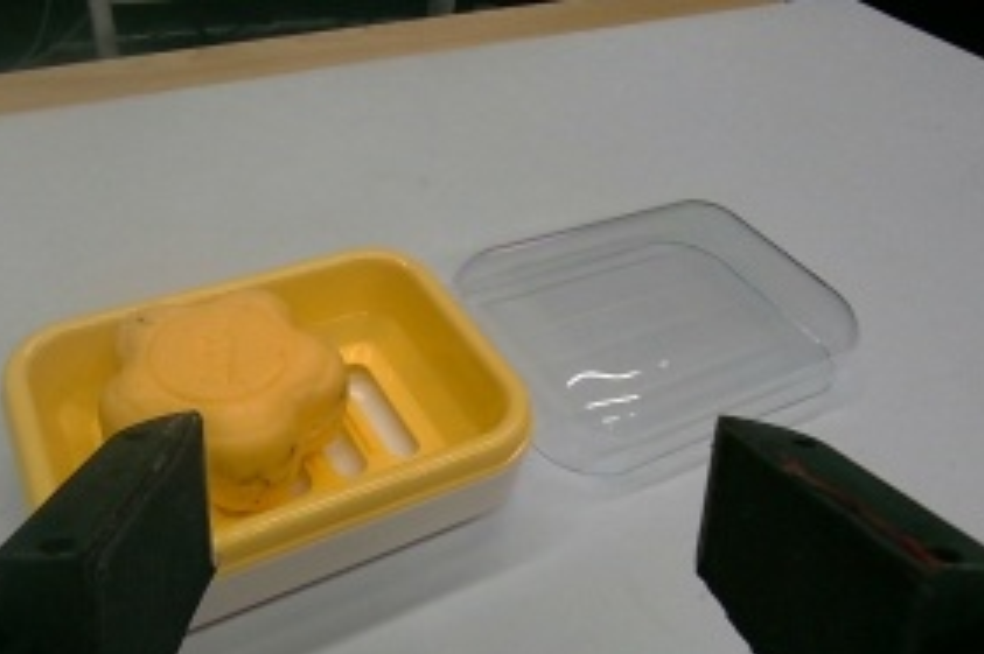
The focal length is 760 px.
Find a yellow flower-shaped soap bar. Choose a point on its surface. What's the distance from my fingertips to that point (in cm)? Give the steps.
Where the fingertips would meet: pixel (446, 470), depth: about 11.4 cm
Yellow flower-shaped soap bar: pixel (218, 358), depth: about 19.5 cm
Forward = object depth - fingertip depth = 19.5 - 11.4 = 8.1 cm
Right of the fingertips: about -5.1 cm
Down from the fingertips: about -2.3 cm
Distance = sqrt(forward^2 + right^2 + down^2) = sqrt(8.1^2 + (-5.1)^2 + (-2.3)^2) = 9.8 cm
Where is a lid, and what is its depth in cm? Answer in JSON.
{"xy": [663, 323], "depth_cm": 28.8}
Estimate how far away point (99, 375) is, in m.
0.222
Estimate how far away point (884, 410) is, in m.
0.266
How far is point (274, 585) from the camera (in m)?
0.189
